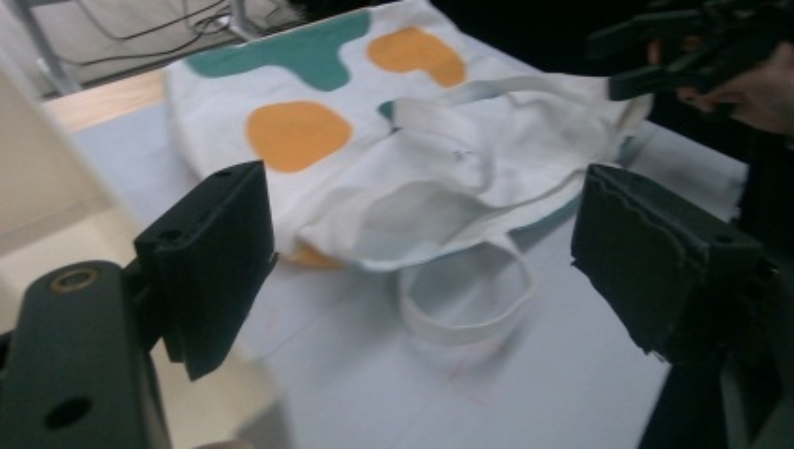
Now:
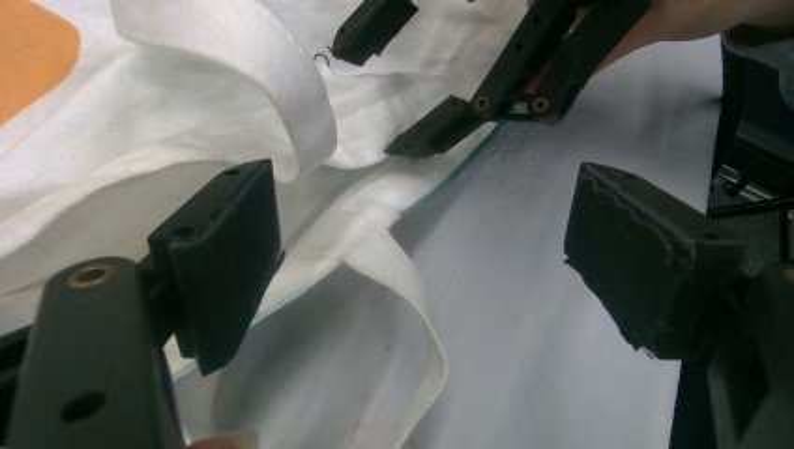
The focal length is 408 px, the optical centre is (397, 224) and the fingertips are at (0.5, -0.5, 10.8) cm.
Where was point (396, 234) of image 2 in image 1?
[512, 236]
